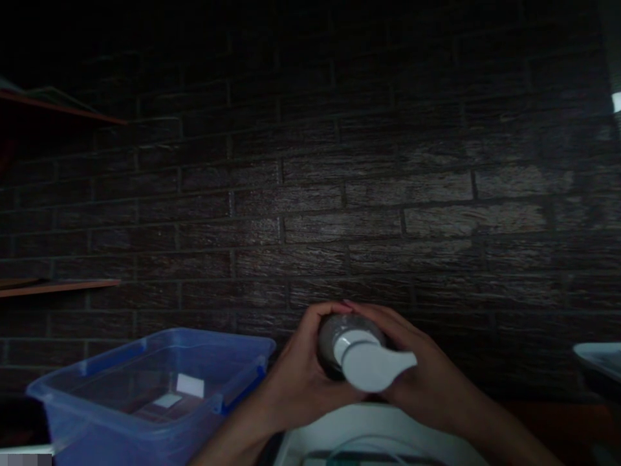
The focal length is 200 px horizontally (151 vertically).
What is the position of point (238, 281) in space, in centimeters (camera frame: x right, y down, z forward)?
(-19.5, 17.5, 57.1)

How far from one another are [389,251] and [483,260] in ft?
0.688

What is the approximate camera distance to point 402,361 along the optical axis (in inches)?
5.38

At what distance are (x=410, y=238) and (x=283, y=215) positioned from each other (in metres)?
0.335

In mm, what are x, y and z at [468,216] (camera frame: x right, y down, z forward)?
(373, -52, 461)

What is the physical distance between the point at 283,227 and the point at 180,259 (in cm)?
32.9

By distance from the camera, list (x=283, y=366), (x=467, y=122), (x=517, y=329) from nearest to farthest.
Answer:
(x=283, y=366) < (x=517, y=329) < (x=467, y=122)

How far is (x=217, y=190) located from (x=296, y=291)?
437 mm

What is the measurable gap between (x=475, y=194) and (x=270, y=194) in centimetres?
51.2

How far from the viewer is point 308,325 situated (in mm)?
213

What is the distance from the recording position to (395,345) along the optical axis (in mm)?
198

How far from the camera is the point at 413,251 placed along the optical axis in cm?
48.4

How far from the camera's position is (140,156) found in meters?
0.666

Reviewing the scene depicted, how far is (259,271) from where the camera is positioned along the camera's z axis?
561 mm

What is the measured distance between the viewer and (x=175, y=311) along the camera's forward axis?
0.604 meters

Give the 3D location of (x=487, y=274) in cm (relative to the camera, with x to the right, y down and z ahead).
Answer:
(40.7, 12.8, 44.7)

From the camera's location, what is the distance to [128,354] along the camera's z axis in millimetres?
483

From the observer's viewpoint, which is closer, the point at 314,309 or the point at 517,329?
the point at 314,309

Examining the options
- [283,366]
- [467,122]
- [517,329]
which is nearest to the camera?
[283,366]

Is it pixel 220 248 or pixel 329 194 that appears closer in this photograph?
pixel 329 194

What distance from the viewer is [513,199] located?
44.4cm

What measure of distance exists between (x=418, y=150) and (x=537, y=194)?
299mm

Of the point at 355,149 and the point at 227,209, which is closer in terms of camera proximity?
the point at 355,149
